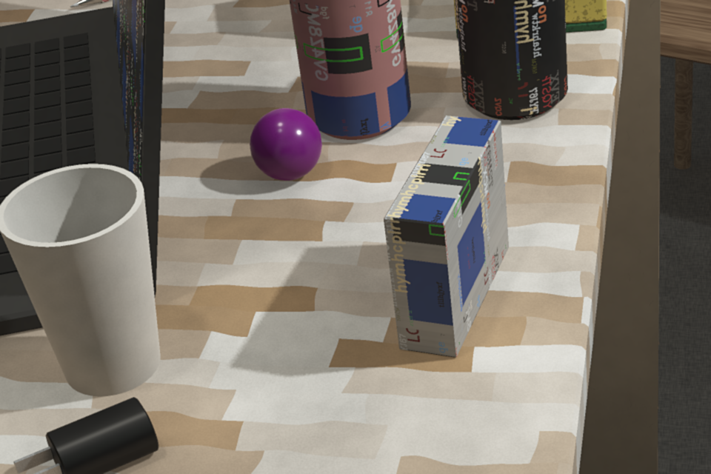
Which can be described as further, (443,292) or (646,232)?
(646,232)

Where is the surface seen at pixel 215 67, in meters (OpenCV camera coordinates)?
(-0.089, -0.108, 0.948)

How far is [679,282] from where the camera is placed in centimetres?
223.6

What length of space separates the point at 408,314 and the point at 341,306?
5.7cm

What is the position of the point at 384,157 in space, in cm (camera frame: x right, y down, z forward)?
(1.6, -4.5, 83.6)

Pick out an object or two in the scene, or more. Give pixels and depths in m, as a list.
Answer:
- box [447,235]: 0.650 m
- ball [286,144]: 0.801 m

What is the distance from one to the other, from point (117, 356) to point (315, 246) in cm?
13.9

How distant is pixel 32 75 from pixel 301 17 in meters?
0.215

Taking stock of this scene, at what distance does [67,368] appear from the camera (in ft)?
2.253

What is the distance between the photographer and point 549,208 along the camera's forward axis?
2.549 feet

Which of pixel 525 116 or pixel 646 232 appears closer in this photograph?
pixel 525 116

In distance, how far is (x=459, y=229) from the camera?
0.666m

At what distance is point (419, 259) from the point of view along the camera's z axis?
65.9 cm

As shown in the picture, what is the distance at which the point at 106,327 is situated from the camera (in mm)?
665

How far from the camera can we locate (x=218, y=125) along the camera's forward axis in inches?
34.92

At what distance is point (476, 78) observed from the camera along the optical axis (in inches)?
33.17

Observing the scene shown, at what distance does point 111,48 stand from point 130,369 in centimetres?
33.4
